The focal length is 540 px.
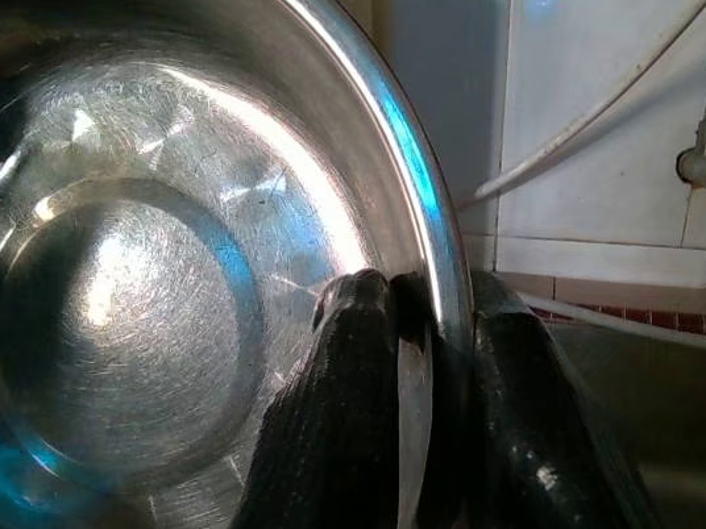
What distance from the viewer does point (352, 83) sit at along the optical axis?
82mm

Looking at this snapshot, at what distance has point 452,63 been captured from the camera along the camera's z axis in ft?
1.57

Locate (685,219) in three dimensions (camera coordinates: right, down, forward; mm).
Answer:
(290, -40, 447)

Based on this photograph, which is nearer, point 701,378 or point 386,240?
point 386,240

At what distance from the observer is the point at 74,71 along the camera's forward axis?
0.13 metres

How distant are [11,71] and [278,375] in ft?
0.32

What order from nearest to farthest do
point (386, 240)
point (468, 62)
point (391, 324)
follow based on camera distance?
point (391, 324) → point (386, 240) → point (468, 62)

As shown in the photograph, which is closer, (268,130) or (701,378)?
(268,130)

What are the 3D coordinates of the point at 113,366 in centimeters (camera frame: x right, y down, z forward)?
(-6.0, 2.6, 13.4)

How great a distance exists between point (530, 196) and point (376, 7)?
0.23m

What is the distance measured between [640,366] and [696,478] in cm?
10.6

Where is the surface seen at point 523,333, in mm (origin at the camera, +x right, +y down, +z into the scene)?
(23, 9, 69)

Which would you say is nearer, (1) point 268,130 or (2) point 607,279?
(1) point 268,130

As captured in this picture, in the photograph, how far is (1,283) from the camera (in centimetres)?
14.0

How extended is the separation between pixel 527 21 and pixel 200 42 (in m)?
0.41

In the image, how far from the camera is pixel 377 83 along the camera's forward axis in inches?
3.12

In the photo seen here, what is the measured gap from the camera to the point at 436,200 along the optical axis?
0.08m

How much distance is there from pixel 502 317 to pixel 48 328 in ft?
0.40

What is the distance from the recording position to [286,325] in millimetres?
119

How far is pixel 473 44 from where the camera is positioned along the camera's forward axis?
0.47 m

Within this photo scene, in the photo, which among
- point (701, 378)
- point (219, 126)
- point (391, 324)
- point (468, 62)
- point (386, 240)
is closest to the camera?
point (391, 324)

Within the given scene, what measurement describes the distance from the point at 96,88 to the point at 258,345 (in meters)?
0.07

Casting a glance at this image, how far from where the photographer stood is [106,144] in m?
0.13
